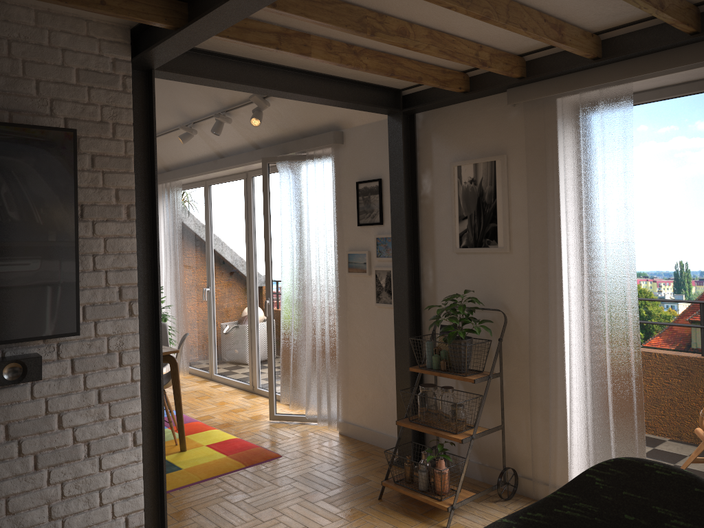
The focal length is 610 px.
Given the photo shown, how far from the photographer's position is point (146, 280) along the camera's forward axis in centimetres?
290

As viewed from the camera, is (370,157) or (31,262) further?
(370,157)

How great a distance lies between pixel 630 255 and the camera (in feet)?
9.90

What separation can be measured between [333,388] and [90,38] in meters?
3.13

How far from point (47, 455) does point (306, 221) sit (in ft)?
9.57

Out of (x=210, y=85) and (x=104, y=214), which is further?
(x=210, y=85)

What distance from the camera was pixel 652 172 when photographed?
320 cm

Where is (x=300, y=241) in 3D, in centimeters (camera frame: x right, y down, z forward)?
(-43, 3, 502)

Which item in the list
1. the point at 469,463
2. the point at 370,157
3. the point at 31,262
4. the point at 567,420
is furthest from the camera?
the point at 370,157

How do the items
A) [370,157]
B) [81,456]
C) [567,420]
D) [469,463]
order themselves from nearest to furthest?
[81,456]
[567,420]
[469,463]
[370,157]

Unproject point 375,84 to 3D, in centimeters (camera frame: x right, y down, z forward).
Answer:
(15, -97, 385)

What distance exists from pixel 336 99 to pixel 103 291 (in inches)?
69.4

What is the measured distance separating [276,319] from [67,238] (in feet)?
9.39

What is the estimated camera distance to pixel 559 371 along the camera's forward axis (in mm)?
3306

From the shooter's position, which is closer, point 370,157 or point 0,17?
point 0,17

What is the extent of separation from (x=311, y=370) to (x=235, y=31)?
3047 millimetres

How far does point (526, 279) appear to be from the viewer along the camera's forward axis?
351 cm

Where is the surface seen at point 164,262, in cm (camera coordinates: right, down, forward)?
(-218, 28, 709)

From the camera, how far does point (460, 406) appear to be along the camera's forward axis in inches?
134

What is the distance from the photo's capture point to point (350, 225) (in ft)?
15.3

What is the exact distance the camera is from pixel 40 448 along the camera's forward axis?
2432 mm

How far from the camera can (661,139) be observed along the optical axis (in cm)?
316

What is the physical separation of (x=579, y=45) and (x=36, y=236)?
2.53m
